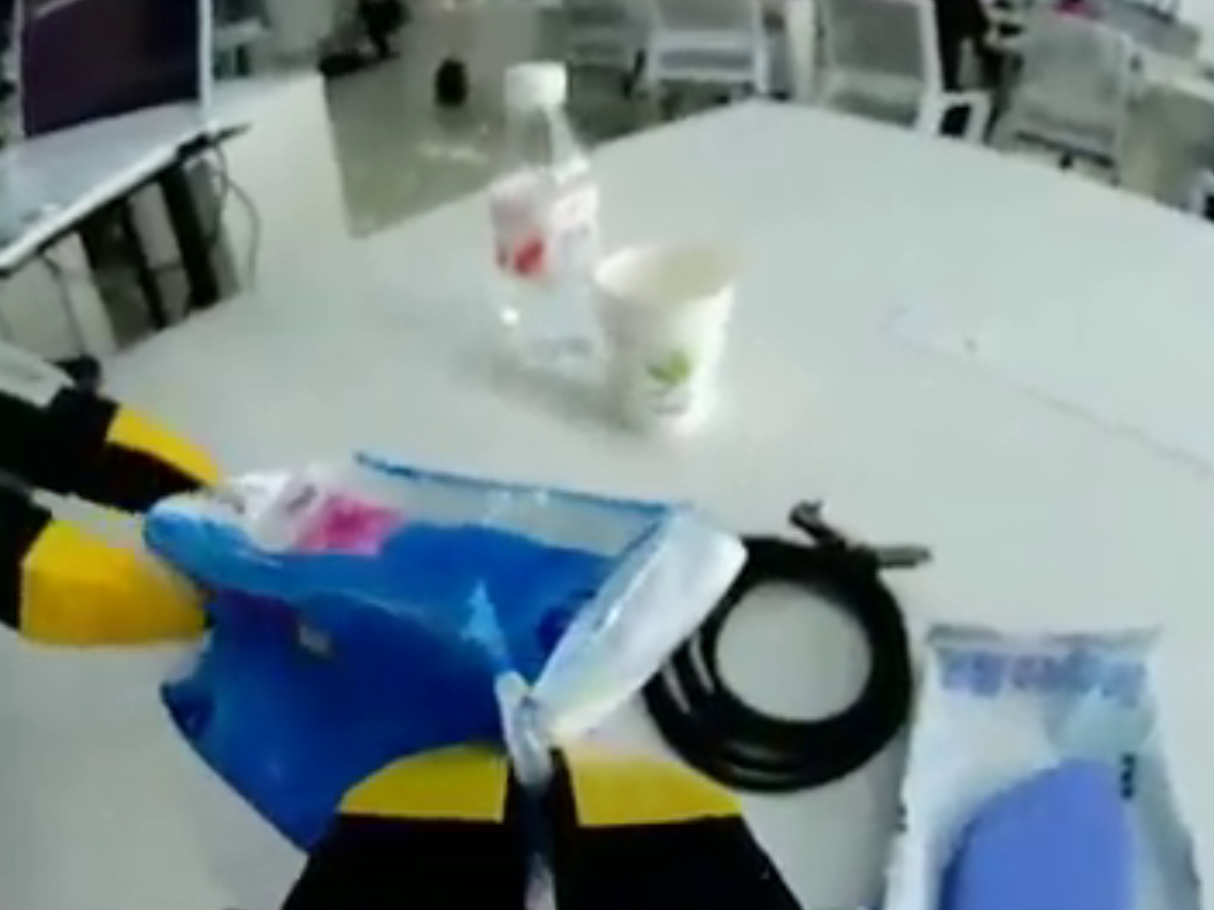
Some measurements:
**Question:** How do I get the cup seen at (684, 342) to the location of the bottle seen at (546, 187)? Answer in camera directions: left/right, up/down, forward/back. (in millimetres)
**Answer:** 65 millimeters left; 85 millimeters up; 28 millimeters forward

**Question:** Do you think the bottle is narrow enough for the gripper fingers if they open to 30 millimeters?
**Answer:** no

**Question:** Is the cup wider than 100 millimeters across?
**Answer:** no

